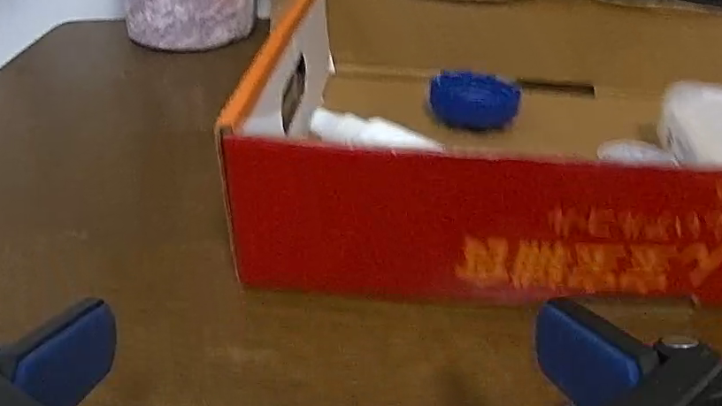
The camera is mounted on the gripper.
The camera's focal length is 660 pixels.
Swinging the camera left or right would put the white container at (721, 127) closer to the centre of view. Which is it?
Options: left | right
right
If the white container at (721, 127) were shoved to the left across the picture, would it head toward the edge or the middle?
Options: the edge | the middle
the middle
